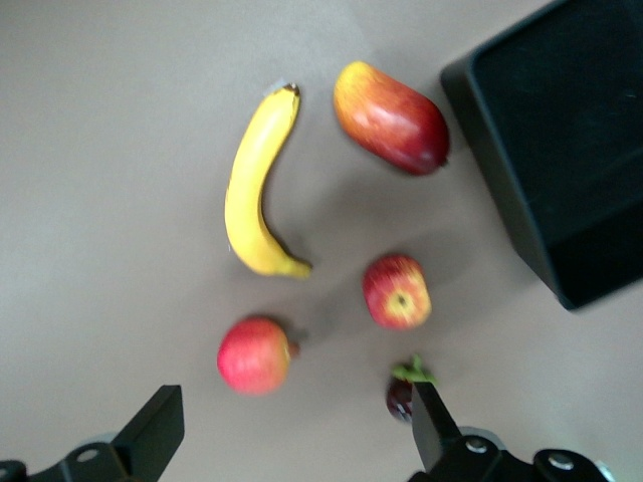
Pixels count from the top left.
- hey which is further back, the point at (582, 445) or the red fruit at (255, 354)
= point at (582, 445)
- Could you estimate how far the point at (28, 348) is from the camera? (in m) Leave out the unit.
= 0.449
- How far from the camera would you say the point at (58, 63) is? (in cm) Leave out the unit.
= 34.5
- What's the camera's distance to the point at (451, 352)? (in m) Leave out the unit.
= 0.471
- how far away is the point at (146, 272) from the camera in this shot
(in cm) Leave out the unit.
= 42.0
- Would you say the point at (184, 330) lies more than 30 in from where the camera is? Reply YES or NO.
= NO
